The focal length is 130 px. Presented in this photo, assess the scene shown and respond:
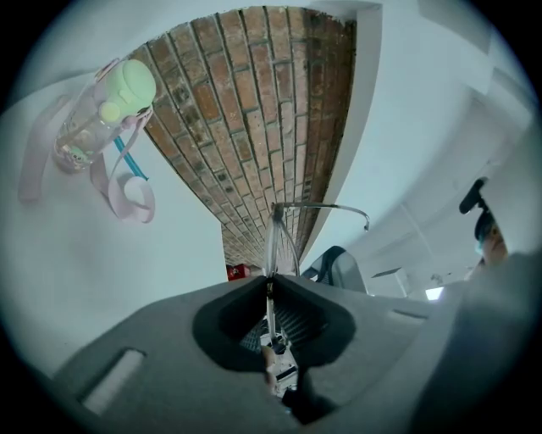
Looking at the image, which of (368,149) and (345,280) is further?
(368,149)

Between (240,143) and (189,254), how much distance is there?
42.0cm

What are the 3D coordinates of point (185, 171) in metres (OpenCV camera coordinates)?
(-0.323, -0.165, 0.415)

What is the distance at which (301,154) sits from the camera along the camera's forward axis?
537mm

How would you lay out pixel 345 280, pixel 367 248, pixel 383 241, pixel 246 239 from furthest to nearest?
pixel 367 248 > pixel 383 241 > pixel 246 239 > pixel 345 280

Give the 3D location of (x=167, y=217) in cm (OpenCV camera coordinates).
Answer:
(-30.7, 0.6, 31.9)

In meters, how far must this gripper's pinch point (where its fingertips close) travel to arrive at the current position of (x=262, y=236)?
1.016

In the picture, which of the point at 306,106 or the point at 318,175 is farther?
the point at 318,175

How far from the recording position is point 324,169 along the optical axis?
66.3 centimetres

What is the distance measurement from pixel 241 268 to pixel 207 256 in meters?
1.230

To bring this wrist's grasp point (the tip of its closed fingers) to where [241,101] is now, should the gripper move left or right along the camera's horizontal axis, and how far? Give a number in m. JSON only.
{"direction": "left", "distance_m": 0.094}

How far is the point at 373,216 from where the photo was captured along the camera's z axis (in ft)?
3.869

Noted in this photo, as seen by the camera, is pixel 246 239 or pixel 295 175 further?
pixel 246 239

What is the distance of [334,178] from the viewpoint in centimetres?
64.5

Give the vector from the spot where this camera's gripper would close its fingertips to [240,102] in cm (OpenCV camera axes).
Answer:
(-9.9, -38.6, 19.1)

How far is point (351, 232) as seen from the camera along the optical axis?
4.518ft

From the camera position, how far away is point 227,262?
1.445 meters

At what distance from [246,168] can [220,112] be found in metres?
0.235

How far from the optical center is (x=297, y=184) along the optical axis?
2.299 ft

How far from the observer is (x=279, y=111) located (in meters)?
0.355

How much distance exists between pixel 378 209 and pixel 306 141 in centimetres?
109.0

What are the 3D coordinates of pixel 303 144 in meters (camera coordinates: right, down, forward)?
(0.138, -0.301, 0.493)

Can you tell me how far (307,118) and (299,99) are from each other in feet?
0.266

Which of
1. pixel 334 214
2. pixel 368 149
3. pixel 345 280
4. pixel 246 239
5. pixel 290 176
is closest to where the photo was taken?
pixel 345 280

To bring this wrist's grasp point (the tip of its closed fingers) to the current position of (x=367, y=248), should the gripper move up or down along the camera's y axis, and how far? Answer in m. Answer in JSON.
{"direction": "down", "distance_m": 0.500}

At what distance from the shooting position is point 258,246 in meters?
1.281

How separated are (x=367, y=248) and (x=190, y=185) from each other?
242.6 centimetres
